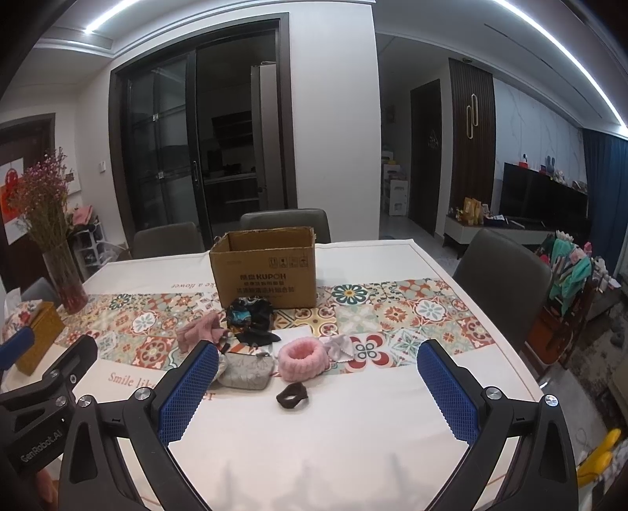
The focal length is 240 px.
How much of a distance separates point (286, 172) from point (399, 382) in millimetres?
1494

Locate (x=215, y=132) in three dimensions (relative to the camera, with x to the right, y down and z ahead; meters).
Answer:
(-1.601, -2.158, 3.092)

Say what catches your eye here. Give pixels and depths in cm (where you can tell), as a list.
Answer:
- dark brown hair tie (293, 395)
- small pale cloth (340, 348): 42.4 cm
- open cardboard box (267, 267): 50.3 cm
- pink knit cloth (198, 332): 43.8 cm
- black patterned cloth (249, 311): 49.5 cm
- grey pouch (247, 372): 37.6 cm

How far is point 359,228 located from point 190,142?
1.444m

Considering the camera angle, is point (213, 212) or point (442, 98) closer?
point (442, 98)

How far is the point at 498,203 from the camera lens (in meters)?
2.376

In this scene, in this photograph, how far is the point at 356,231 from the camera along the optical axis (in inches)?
69.41

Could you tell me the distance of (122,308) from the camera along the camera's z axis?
561mm

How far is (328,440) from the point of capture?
284 mm

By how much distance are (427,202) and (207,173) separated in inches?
135.68

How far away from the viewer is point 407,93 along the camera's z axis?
9.568 feet

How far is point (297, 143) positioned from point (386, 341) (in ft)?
4.667

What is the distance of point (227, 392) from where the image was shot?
354mm

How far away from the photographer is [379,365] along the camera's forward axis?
0.401 metres

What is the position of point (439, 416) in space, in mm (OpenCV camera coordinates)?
(189, 226, 293)

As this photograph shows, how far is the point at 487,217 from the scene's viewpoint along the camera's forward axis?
7.196 feet

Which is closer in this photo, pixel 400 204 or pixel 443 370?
pixel 443 370

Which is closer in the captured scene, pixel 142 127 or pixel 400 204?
pixel 142 127
